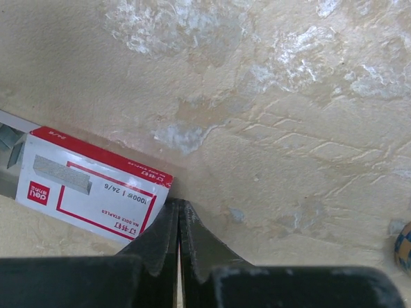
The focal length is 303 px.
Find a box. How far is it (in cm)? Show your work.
Pixel: (98, 190)
Opposite edges: (47, 214), (76, 139)
Span in the image = √((76 − 47)² + (214 − 139)²) = 80 px
Physical span ≈ 3.9 cm
Depth = focal length × physical span ÷ span in the image = 303 × 3.9 ÷ 80 = 14.8 cm
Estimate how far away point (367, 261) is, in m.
0.15
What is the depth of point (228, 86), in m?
0.13
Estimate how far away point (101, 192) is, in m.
0.14
